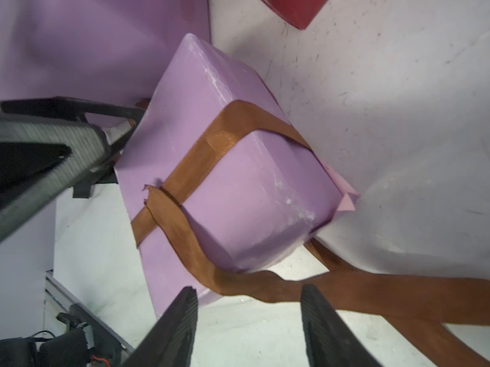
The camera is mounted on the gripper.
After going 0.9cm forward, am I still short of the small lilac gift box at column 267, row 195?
yes
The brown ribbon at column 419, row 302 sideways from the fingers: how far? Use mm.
Around 97mm to the right.
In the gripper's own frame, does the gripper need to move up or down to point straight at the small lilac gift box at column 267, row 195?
Move the gripper up.
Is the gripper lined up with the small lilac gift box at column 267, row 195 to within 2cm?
no
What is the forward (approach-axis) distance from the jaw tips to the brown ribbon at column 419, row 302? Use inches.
That'd be 0.5in.
